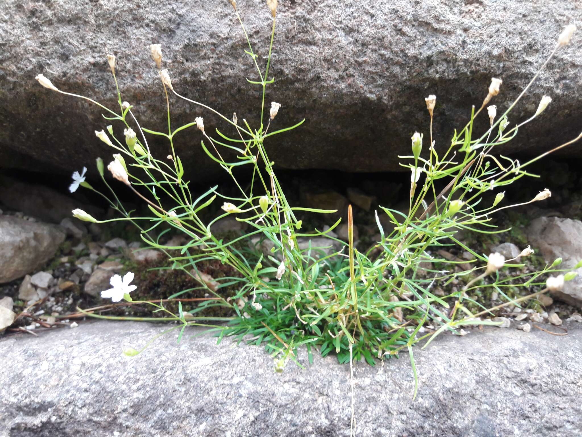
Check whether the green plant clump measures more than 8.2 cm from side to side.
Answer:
yes
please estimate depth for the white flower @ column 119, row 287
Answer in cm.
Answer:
17.2
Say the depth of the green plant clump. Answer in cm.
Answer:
18.8
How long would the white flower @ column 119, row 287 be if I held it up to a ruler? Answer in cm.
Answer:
1.2
